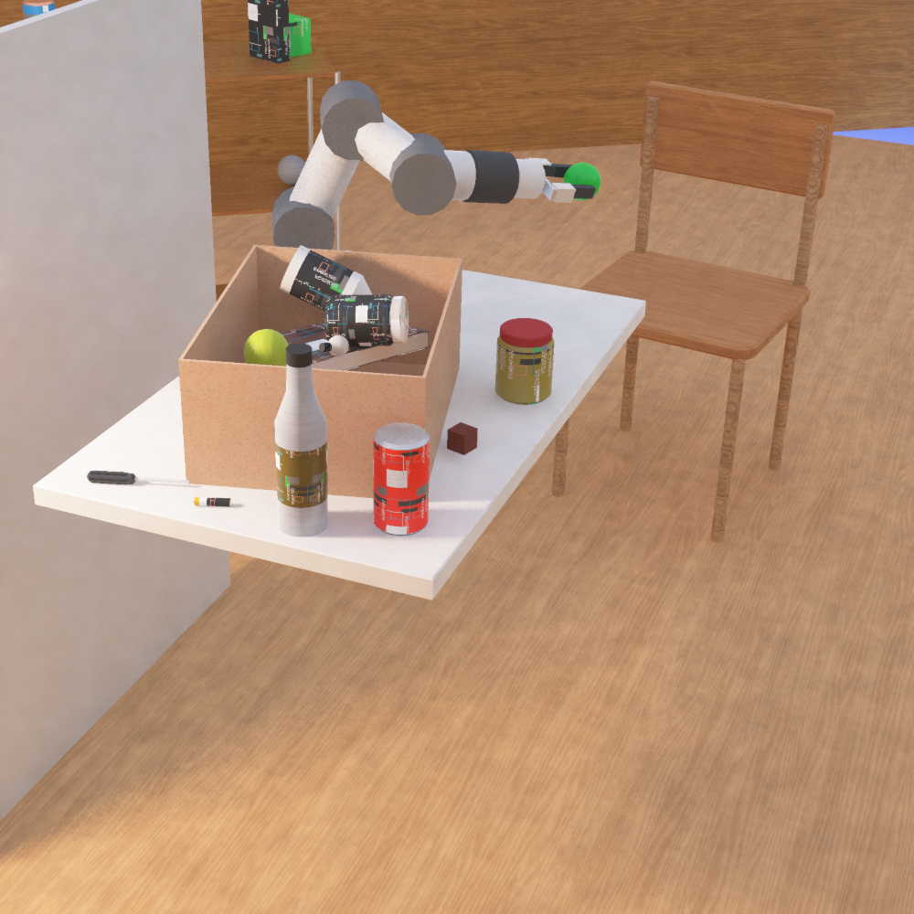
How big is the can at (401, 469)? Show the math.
Real span: about 13.3 cm
Endpoints: (401, 422), (401, 535)
Span in pixels = 535 - 422 = 113 px
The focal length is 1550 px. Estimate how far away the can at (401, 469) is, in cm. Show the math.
Distance from the camera = focal length * real span / span in pixels = 1550 * 13.3 / 113 = 182.4 cm
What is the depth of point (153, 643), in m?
2.876
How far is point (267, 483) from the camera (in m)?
1.930
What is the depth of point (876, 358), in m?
4.206
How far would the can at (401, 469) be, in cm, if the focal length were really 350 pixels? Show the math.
Distance from the camera = focal length * real span / span in pixels = 350 * 13.3 / 113 = 41.2 cm
